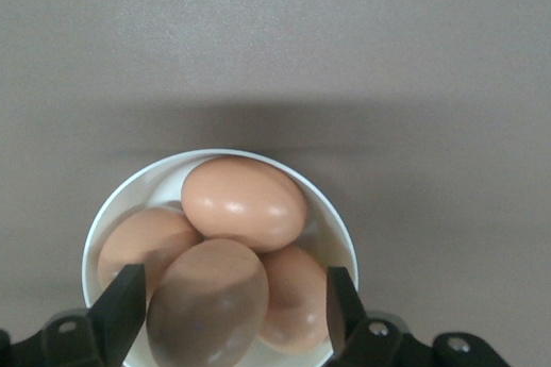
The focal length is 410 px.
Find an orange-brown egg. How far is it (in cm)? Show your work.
Position in the image: (296, 324)
Endpoints: (293, 245), (293, 353)
Size in the image = 353 - 245 = 108 px
Actual size ≈ 4.6 cm
Distance from the camera = focal length · actual size / size in the image = 410 · 4.6 / 108 = 17.5 cm
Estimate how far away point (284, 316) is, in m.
0.174
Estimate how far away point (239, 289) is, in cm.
15.2
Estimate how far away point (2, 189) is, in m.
0.217
